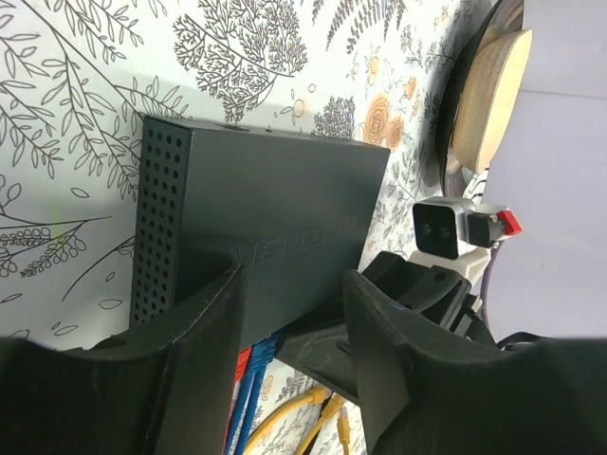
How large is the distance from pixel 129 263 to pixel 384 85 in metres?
0.206

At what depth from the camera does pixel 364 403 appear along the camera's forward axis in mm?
101

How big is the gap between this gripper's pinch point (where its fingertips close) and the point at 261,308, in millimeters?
37

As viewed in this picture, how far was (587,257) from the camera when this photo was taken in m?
0.624

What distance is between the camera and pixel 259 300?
17.4 centimetres

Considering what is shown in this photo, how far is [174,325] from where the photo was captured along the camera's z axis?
86mm

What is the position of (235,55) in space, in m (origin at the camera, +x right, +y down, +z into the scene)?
(-0.024, -0.069, 0.145)

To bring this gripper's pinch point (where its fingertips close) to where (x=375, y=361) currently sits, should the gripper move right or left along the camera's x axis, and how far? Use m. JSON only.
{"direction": "right", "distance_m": 0.020}

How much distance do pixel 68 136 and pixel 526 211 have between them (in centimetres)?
74.6

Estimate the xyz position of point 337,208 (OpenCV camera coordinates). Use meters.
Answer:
(0.023, -0.013, 0.205)

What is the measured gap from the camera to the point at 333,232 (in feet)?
0.700

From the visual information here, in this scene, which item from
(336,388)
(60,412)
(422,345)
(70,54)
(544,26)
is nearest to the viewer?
(60,412)

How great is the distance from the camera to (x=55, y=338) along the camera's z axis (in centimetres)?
12.4

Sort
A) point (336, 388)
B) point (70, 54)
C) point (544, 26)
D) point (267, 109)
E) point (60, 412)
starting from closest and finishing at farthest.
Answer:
point (60, 412)
point (70, 54)
point (267, 109)
point (336, 388)
point (544, 26)

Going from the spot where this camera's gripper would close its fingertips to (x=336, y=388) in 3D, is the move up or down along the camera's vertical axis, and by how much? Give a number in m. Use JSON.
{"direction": "down", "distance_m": 0.072}

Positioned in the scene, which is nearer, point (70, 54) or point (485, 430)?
point (485, 430)

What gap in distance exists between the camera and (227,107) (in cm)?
15.0

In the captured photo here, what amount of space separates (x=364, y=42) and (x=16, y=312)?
0.212 m

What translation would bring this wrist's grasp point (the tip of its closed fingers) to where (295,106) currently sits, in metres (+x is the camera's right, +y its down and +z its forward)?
(0.001, -0.080, 0.036)

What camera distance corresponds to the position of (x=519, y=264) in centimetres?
67.9

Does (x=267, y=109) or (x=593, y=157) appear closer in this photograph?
(x=267, y=109)

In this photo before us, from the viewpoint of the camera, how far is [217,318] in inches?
3.91

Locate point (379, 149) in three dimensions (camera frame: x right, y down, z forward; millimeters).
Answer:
(50, -49, 221)

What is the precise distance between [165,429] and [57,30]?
0.100 m

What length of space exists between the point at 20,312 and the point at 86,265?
2.2 cm

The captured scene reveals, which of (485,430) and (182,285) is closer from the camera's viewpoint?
(485,430)

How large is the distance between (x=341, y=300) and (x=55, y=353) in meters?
0.218
